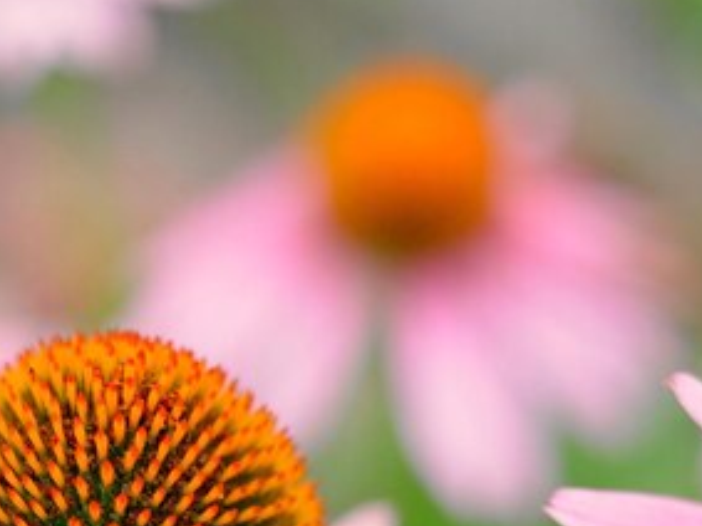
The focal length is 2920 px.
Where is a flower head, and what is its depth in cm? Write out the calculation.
Position in the image: (437, 269)
Edge pixels: (179, 219), (670, 343)
Apparent size = √((670 - 179)² + (343 - 219)²) = 506 px
Actual size ≈ 8.3 cm
Distance = focal length · actual size / apparent size = 2920 · 8.3 / 506 = 47.9 cm
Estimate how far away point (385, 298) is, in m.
0.485
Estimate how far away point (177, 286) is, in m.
0.483
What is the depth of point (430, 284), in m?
0.481
